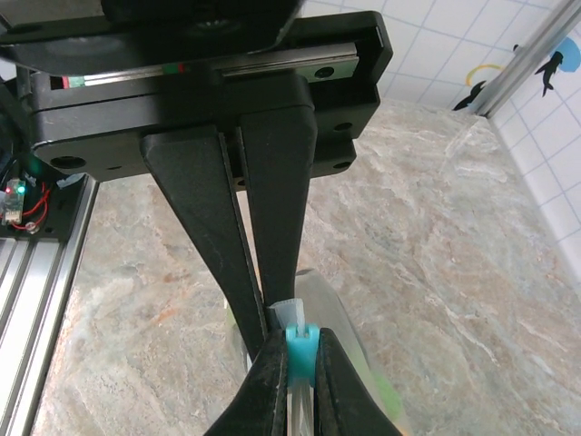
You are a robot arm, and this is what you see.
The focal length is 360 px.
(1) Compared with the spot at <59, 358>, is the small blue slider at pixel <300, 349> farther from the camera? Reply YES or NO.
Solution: NO
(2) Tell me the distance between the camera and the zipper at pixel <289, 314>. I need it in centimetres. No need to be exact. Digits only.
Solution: 10
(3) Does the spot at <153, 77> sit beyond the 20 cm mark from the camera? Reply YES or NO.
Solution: NO
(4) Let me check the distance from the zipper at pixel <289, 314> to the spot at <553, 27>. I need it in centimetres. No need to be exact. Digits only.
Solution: 81
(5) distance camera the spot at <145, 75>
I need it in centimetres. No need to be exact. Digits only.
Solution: 9
